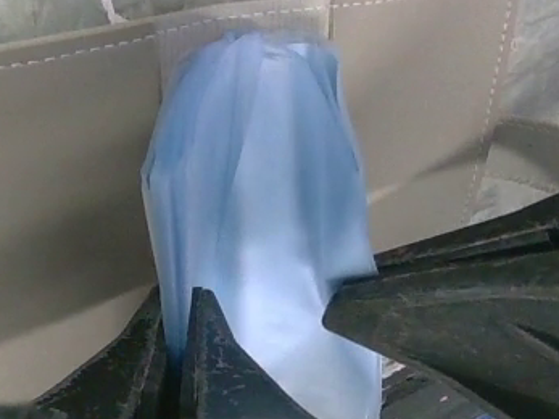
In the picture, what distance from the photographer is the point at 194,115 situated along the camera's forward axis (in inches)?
5.10

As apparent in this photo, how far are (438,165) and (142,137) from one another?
0.309 feet

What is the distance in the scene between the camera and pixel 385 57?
16.6cm

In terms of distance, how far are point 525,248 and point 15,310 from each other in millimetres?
113

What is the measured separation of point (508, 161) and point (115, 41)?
0.125 metres

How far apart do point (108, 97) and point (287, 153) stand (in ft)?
0.142

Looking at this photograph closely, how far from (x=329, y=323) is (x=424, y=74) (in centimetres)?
7.4

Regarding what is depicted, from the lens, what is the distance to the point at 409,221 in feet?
0.652

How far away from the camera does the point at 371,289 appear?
13.7 centimetres

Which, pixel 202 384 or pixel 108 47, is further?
pixel 108 47

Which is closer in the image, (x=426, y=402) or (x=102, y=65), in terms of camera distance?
(x=102, y=65)

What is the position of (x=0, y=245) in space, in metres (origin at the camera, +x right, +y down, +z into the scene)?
(-0.063, 0.008, 0.136)

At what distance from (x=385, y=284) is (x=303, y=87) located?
0.047 m

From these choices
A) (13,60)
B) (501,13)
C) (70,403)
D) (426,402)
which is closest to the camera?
(70,403)

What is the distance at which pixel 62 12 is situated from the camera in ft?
0.398

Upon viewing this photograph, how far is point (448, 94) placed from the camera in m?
0.182

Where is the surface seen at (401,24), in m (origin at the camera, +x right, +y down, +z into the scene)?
(0.030, -0.046, 0.163)

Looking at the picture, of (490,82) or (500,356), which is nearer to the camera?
(500,356)

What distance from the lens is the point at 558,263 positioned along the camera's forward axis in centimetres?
11.7

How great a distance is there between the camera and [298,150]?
150 millimetres

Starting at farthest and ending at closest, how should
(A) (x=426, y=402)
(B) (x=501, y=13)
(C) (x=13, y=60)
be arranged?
(A) (x=426, y=402) → (B) (x=501, y=13) → (C) (x=13, y=60)

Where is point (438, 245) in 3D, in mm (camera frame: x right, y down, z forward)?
(33, 8, 136)

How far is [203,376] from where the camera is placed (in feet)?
0.307
